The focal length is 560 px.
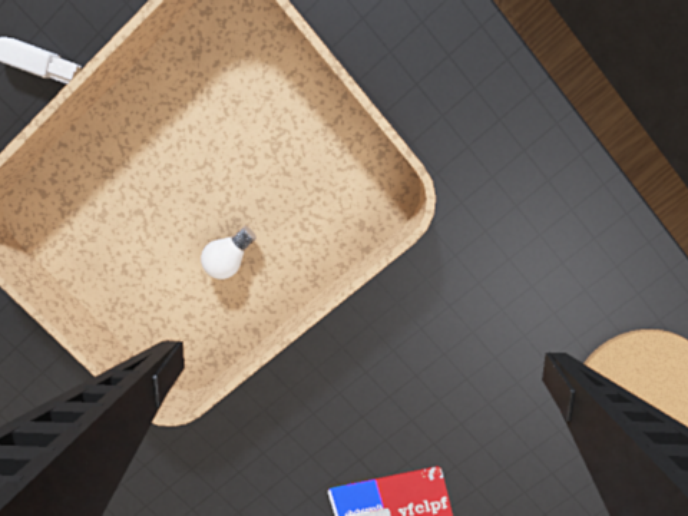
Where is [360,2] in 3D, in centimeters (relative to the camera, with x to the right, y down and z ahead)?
(1.0, -15.2, 33.2)

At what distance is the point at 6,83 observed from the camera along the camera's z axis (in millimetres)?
353

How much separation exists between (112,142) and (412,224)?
19.6 cm

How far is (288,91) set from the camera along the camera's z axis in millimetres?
344

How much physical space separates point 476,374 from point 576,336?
0.240ft

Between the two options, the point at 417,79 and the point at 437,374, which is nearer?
the point at 417,79

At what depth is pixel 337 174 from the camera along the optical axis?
1.168 ft

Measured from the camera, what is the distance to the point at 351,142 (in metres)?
0.351

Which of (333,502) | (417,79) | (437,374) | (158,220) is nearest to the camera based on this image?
(417,79)

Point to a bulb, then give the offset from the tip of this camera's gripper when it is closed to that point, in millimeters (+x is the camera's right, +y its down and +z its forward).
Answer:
(227,254), offset (-78, -29, 204)

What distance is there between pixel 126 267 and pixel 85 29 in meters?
0.150

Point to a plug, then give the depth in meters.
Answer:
(33, 60), 0.335 meters

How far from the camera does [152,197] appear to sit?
1.197ft

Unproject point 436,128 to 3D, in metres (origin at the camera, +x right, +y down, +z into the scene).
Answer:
(0.058, -0.081, 0.349)

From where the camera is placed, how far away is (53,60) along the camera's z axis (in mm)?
338

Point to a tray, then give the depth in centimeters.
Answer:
[188, 178], 36.1 centimeters

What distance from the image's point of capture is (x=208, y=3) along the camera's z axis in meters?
0.333

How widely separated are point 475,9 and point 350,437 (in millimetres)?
299

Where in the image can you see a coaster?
(660, 371)

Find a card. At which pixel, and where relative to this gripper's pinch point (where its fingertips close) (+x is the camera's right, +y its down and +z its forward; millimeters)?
(394, 496), offset (33, 152, 272)

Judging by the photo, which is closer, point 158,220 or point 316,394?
point 158,220

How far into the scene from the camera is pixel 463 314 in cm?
38.0
